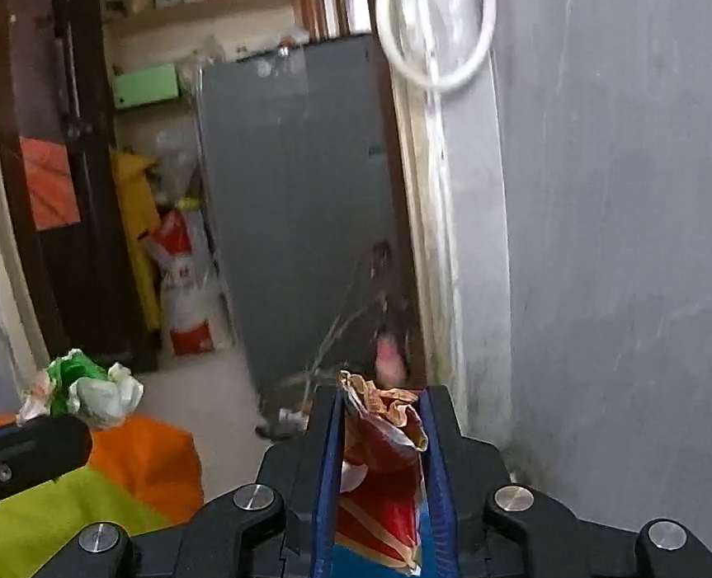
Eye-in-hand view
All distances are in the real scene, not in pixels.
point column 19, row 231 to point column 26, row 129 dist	79.9 centimeters.
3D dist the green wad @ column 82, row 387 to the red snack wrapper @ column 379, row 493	10.3 centimeters.
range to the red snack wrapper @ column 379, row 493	11.4 centimeters.
